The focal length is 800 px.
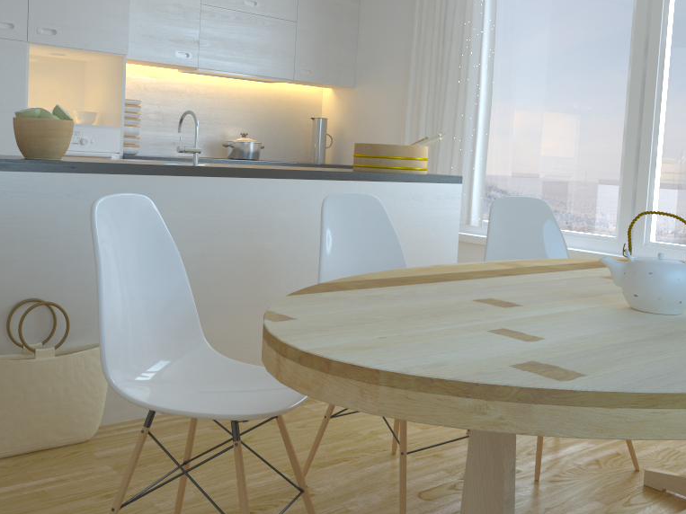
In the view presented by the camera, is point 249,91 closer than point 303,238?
No

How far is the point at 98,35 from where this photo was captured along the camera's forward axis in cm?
449

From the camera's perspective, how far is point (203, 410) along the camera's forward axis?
5.63 ft

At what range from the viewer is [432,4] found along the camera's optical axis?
5385mm

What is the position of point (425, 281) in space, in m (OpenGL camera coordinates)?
(0.20, -0.06, -1.94)

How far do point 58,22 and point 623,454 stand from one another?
11.7 ft

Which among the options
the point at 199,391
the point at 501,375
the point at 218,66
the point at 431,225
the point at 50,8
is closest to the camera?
the point at 501,375

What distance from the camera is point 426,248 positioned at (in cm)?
391

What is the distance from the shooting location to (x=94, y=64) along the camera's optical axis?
4940mm

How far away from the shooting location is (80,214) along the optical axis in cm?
272

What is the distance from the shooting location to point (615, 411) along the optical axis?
3.58 feet

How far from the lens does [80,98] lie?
5.06 m

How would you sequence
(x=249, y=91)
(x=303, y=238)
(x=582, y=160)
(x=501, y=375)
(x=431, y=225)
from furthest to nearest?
(x=249, y=91) > (x=582, y=160) > (x=431, y=225) > (x=303, y=238) > (x=501, y=375)

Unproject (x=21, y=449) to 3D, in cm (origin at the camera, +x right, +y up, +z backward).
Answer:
(-103, -62, -256)

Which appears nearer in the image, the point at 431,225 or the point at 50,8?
the point at 431,225

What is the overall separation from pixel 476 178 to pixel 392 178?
5.23ft

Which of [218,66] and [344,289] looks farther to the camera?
[218,66]

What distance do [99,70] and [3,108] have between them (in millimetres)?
837

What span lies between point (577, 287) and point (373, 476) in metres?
1.00

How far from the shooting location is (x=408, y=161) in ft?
12.7

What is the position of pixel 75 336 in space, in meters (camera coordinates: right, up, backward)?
(-0.93, -0.28, -2.77)

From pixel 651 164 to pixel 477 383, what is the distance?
373cm

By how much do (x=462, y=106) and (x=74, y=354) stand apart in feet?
10.9
